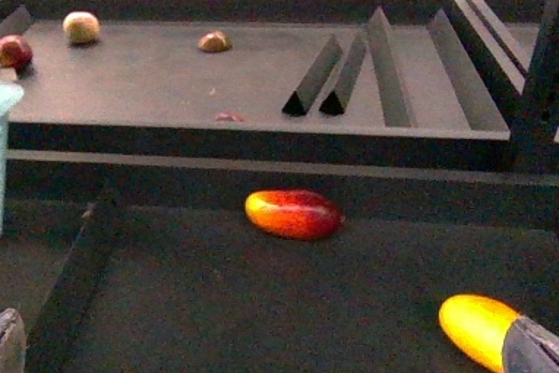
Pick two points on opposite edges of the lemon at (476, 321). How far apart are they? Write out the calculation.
Physical span ≈ 6.6 cm
Opposite edges: (468, 355), (483, 295)
Apparent span = √((483 - 468)² + (355 - 295)²) = 62 px
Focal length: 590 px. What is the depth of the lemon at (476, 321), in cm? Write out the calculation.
Distance = focal length · physical span / apparent span = 590 · 6.6 / 62 = 62.8 cm
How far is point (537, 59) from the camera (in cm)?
71.5
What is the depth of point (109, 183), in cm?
83.7
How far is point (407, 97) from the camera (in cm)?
106.2
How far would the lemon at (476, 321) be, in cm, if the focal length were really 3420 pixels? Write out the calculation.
Distance = focal length · physical span / apparent span = 3420 · 6.6 / 62 = 364.1 cm
